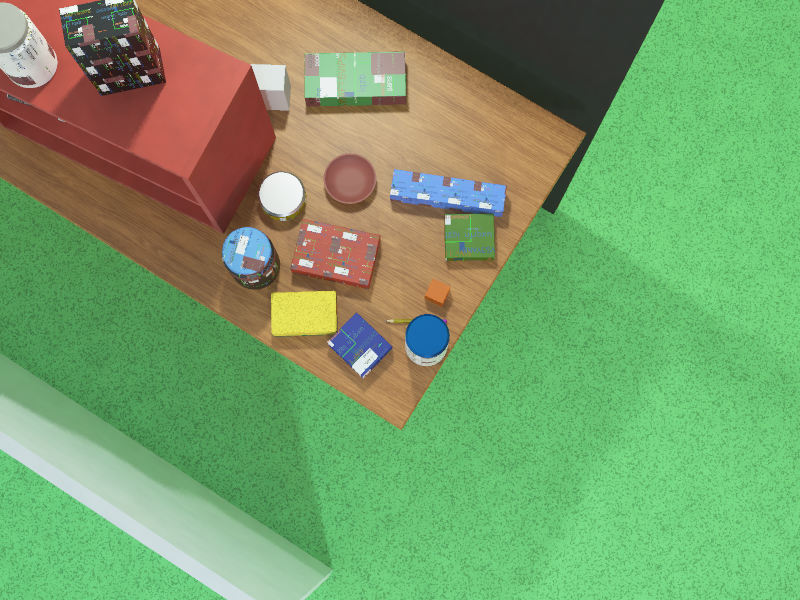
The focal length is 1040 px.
- Find the depth of the box at (355, 78).
- 1.89 m
- Find the depth of the jar at (251, 258).
- 1.75 m
- Find the depth of the spot at pixel (178, 92).
- 1.59 m
- Find the depth of the bowl at (349, 178).
- 1.89 m
- Find the depth of the spot at pixel (178, 179).
- 1.72 m
- Find the depth of the spot at pixel (193, 250).
- 1.87 m
- I'm checking: the spot at pixel (369, 305) further than 3.2 m from the camera?
- No
- For this image, determine the depth of the spot at pixel (188, 351).
- 2.55 m
